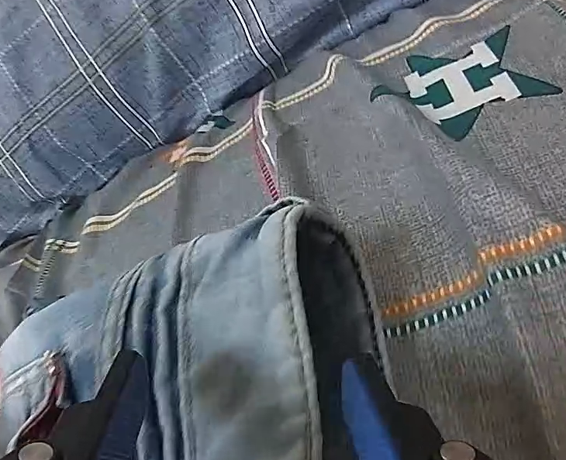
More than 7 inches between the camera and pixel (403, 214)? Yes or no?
yes
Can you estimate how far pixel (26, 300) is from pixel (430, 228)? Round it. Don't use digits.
fifteen inches
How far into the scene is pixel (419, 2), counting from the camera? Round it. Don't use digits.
thirteen inches
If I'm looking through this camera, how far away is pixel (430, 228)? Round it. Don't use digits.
eight inches
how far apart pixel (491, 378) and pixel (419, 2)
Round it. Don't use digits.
twelve inches
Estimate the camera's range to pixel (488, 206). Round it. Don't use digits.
seven inches
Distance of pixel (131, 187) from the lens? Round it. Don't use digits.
sixteen inches
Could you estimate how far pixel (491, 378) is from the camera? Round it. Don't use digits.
six inches
